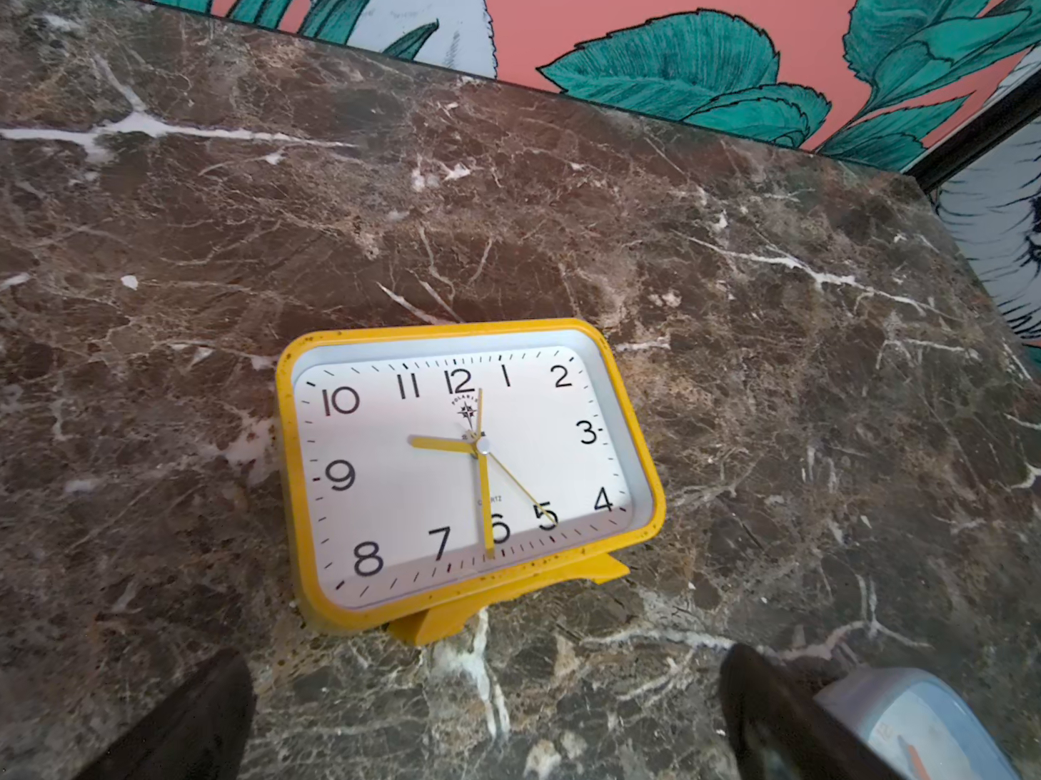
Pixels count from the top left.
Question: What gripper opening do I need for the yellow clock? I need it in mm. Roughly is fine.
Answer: Roughly 102 millimeters

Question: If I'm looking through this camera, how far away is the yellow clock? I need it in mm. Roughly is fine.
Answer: Roughly 190 millimeters

